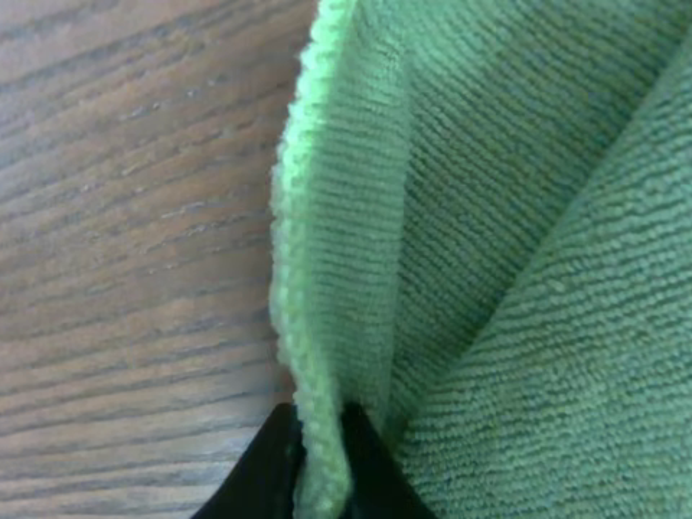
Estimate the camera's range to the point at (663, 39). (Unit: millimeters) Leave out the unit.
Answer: 83
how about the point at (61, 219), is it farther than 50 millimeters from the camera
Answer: yes
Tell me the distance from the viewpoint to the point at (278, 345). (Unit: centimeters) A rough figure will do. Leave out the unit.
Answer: 10
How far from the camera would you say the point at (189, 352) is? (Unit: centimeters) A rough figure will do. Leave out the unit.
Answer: 11
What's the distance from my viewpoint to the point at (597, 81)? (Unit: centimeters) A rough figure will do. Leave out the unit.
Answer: 8
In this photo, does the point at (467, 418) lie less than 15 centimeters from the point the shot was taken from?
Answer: yes
